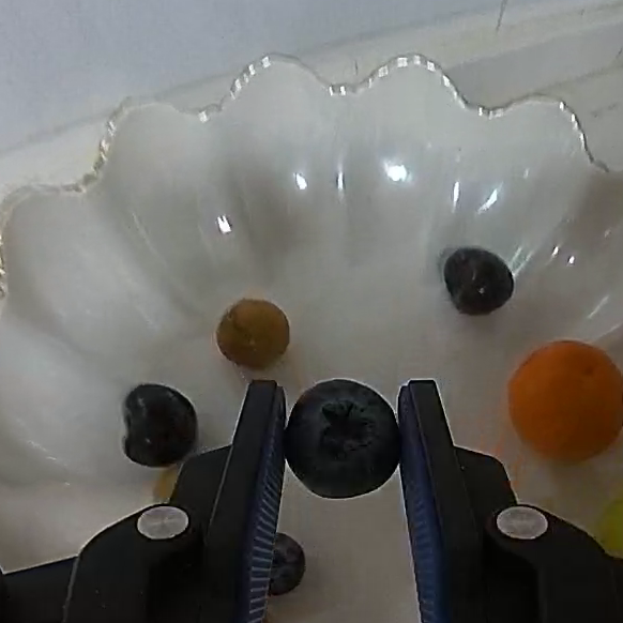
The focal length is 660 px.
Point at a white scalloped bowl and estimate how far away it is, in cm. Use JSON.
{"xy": [315, 197], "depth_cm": 28.4}
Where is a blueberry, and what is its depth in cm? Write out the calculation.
Location: (338, 439)
Edge pixels: (342, 379), (342, 497)
Apparent span = 497 - 379 = 118 px
True span ≈ 2.2 cm
Depth = focal length × true span / apparent span = 660 × 2.2 / 118 = 12.3 cm
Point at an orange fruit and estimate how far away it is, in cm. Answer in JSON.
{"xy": [564, 391], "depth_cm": 21.9}
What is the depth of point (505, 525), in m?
0.078
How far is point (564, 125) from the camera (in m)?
0.271
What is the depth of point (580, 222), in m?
0.268
